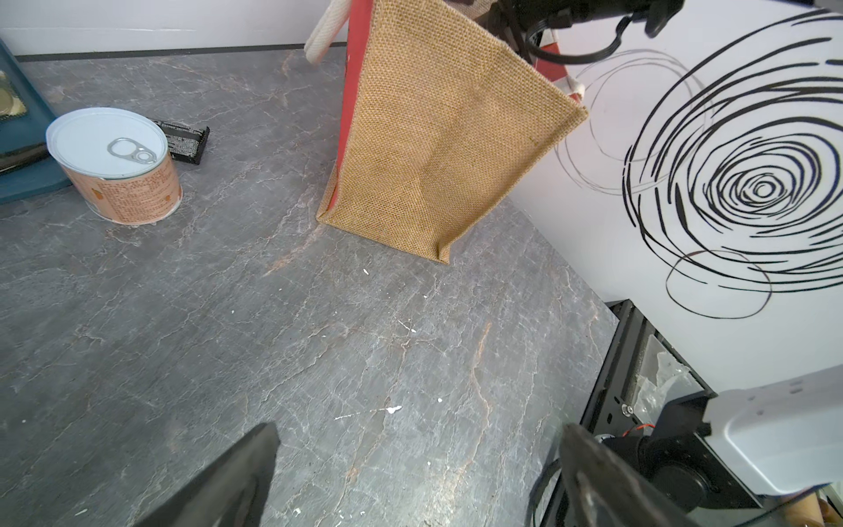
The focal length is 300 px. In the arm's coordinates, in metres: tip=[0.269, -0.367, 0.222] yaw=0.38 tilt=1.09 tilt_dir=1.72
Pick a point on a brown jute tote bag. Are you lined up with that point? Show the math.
Brown jute tote bag: pixel (455, 116)
Where the gripper would land, going straight down: (321, 457)
Gap right in the picture ≈ 0.052 m
Gap up in the picture ≈ 0.253 m
Picture right, in the arm's axes = (cos(yaw), sin(yaw)) = (cos(0.38), sin(0.38)) = (0.929, 0.371)
Picture up, in the arm's axes = (-sin(yaw), cos(yaw)) = (-0.371, 0.929)
Move = gap right * picture right + gap up * picture up = 0.052 * (0.929, 0.371) + 0.253 * (-0.371, 0.929) = (-0.046, 0.254) m
Target = tip + move = (0.269, -0.367) + (-0.046, 0.254) = (0.223, -0.113) m
Length of the move = sqrt((-0.046)^2 + 0.254^2) = 0.258 m
Lined up (within 0.02 m)? 0.258 >= 0.02, so no
